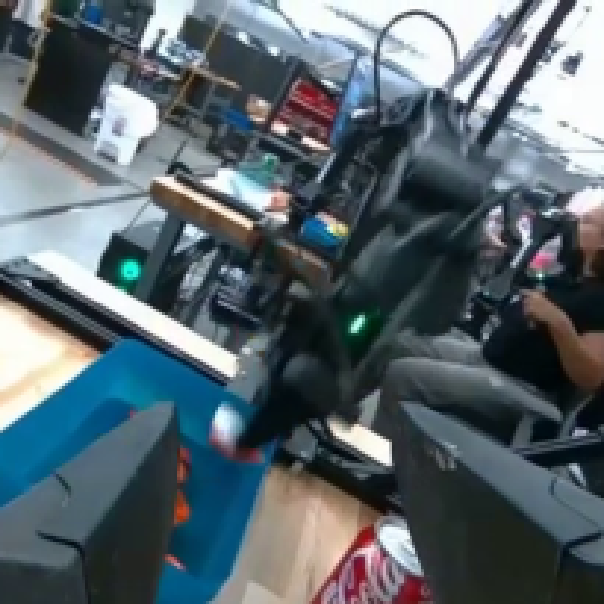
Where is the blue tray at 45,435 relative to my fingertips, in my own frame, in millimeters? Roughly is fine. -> left by 173, down by 194, forward by 334
